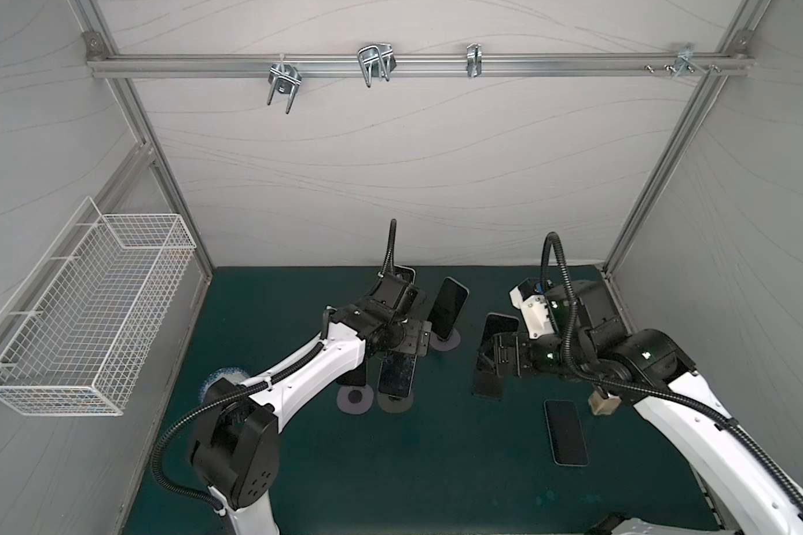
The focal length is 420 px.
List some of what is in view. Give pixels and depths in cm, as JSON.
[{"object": "centre cracked phone", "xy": [398, 379], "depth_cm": 91.6}, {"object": "grey round stand", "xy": [392, 404], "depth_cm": 97.0}, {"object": "black stand", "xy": [489, 384], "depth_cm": 101.6}, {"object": "grey round stand", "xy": [354, 399], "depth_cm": 98.1}, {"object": "white wire basket", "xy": [70, 339], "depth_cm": 68.9}]
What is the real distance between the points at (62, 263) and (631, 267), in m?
1.327
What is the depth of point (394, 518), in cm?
81.7
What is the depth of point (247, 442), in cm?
46.1
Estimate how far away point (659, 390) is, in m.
0.453
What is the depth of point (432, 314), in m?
1.028
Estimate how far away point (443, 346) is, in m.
1.052
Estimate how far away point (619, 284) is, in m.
1.269
